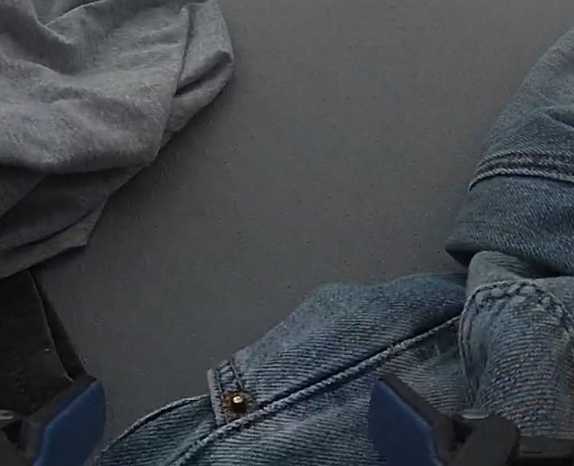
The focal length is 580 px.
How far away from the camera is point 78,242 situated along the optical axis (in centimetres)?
21.9

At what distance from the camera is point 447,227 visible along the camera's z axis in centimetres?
25.3

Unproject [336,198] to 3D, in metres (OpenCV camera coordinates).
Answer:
(0.022, -0.015, 0.253)

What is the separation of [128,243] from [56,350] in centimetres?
5.4

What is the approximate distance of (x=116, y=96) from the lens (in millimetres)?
229

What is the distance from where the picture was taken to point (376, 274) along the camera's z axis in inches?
9.28

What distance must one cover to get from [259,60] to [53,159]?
135 millimetres

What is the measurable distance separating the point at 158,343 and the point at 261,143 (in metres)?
0.11

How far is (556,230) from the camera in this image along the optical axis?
0.594 feet

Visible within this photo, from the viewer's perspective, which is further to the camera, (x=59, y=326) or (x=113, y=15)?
(x=113, y=15)

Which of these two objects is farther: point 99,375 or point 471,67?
point 471,67

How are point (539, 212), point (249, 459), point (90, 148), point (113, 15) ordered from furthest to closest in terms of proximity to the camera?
point (113, 15), point (90, 148), point (539, 212), point (249, 459)

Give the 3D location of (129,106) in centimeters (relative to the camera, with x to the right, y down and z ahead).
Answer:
(-6.4, -5.2, 22.8)

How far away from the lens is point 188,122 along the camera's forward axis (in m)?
0.27

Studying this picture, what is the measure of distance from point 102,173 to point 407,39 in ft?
0.64

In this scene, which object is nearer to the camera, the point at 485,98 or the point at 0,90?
the point at 0,90

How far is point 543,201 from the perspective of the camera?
0.19 m

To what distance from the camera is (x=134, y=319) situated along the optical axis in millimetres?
212

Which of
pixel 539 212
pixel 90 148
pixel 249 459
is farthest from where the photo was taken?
pixel 90 148

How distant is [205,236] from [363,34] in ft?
0.53

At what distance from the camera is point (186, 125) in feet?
0.86

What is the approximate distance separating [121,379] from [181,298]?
3.9 cm

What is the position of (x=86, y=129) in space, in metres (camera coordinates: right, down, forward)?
(-0.077, -0.041, 0.212)
